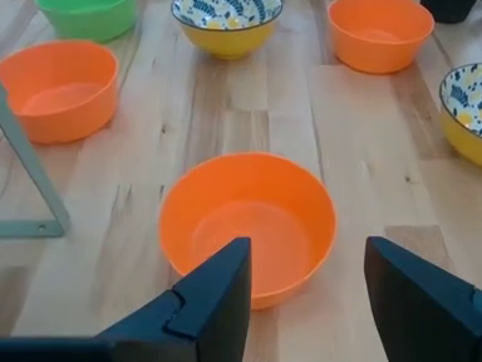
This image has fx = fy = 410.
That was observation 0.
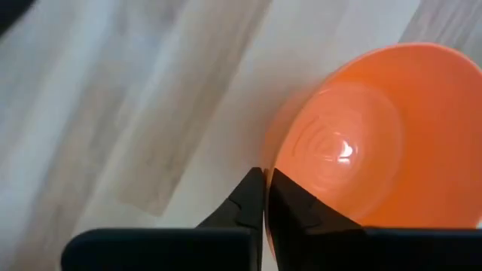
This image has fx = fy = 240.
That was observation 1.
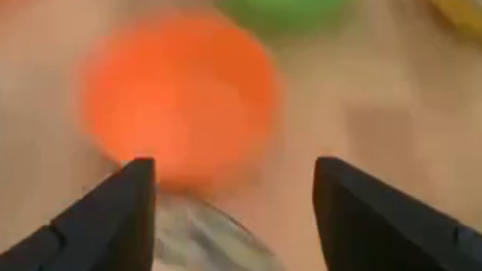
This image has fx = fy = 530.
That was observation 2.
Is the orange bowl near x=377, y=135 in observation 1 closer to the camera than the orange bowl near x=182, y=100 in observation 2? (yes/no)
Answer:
Yes
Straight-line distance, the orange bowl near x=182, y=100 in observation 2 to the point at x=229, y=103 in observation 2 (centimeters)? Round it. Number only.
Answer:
3
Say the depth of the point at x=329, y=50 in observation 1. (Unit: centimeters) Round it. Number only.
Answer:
16
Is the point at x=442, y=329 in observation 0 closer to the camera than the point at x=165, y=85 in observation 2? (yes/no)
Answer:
Yes
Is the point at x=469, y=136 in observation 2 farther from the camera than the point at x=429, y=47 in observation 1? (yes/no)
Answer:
Yes
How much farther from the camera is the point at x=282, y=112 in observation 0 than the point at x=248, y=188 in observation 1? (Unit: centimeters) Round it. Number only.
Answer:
33
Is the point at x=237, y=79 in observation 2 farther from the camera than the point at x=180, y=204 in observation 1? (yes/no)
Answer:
Yes
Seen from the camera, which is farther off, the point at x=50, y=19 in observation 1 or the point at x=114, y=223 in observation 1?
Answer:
point at x=114, y=223 in observation 1
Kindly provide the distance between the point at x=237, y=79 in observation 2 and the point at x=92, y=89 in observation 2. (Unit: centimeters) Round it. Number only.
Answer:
9
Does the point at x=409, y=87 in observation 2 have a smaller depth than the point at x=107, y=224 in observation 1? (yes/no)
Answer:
No
